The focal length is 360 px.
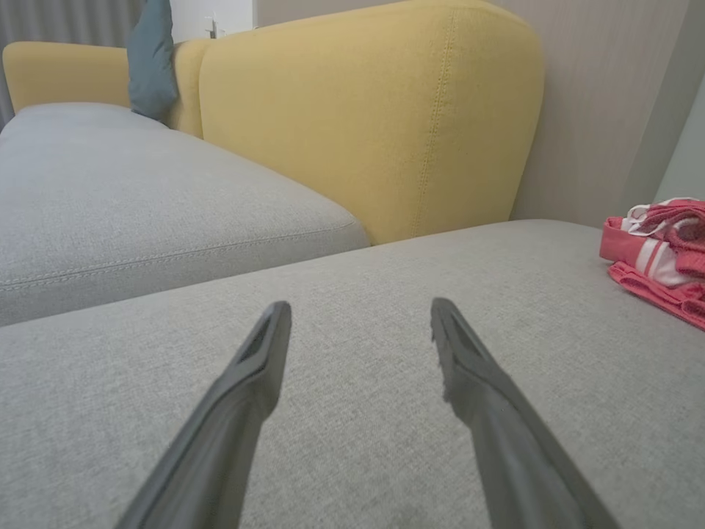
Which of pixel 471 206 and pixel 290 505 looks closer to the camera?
pixel 290 505

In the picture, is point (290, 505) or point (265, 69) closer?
point (290, 505)

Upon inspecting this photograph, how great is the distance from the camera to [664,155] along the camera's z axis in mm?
691

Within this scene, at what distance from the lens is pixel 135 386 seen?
0.171m

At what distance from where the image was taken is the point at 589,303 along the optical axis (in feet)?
0.911

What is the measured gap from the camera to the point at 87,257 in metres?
0.379

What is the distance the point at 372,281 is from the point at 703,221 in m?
0.276

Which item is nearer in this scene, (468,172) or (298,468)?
(298,468)

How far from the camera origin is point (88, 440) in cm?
14.1

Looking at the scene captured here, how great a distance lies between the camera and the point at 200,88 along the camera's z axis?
1.300m

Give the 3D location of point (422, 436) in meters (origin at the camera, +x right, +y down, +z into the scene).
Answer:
(0.031, 0.075, 0.152)

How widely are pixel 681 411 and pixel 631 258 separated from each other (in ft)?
0.595

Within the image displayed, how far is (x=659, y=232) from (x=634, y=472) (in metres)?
0.248

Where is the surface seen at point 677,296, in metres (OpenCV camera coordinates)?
(0.266, 0.026, 0.280)

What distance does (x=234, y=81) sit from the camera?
1.045 metres

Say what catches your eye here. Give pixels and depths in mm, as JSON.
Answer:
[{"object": "teal cushion", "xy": [152, 59], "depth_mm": 1421}, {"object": "yellow backrest", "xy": [365, 109], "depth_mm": 615}]

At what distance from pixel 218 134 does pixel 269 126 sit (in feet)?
1.292

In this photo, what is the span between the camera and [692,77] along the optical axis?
2.038 ft
